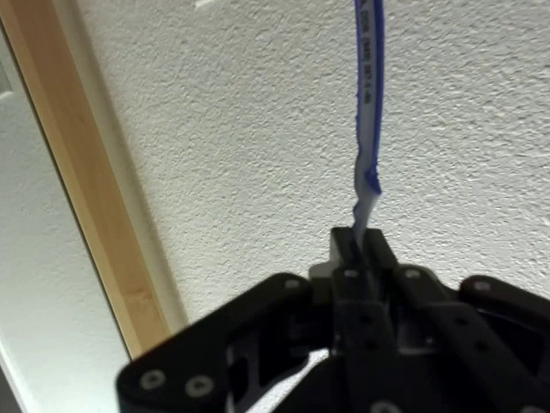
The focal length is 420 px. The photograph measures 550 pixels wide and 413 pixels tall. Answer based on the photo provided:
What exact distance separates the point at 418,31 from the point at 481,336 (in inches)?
14.03

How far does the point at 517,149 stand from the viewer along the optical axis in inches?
14.63

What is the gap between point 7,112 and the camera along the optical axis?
2.312 feet

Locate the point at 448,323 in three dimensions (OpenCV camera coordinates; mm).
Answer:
(40, 27, 95)

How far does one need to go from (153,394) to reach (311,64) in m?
0.406

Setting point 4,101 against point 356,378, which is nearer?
point 356,378

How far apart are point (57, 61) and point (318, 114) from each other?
326 mm

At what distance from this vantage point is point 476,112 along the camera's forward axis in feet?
1.239

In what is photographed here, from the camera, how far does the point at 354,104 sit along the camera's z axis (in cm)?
43.0

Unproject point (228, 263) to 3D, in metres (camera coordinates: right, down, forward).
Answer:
(-0.063, 0.078, 0.580)

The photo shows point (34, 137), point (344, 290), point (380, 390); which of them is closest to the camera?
point (380, 390)

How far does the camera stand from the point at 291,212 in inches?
19.95

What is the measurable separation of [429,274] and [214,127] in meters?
0.429

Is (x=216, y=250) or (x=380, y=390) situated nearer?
(x=380, y=390)

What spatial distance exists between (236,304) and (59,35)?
1.752 feet

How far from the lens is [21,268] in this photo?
0.846 m

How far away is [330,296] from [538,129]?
1.089ft

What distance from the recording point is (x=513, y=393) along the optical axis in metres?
0.072

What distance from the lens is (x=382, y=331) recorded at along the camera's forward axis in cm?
9.3

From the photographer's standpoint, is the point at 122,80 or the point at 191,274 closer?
the point at 122,80

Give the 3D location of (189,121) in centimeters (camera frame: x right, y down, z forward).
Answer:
(-10.7, -10.8, 53.6)

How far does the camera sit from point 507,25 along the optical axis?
13.70 inches

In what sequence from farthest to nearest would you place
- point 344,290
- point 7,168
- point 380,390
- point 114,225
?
point 7,168, point 114,225, point 344,290, point 380,390
